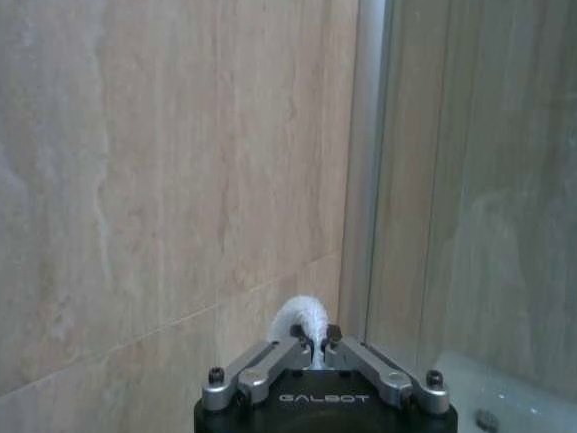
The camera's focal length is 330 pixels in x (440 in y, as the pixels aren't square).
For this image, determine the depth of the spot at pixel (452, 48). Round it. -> Looks like 42 centimetres.
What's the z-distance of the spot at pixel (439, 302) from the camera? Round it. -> 44 centimetres.
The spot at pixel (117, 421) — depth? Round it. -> About 26 centimetres.
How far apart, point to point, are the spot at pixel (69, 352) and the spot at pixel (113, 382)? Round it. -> Best guess: 4 centimetres.
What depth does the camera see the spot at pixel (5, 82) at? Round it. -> Maybe 19 centimetres.
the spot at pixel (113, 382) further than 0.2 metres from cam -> yep
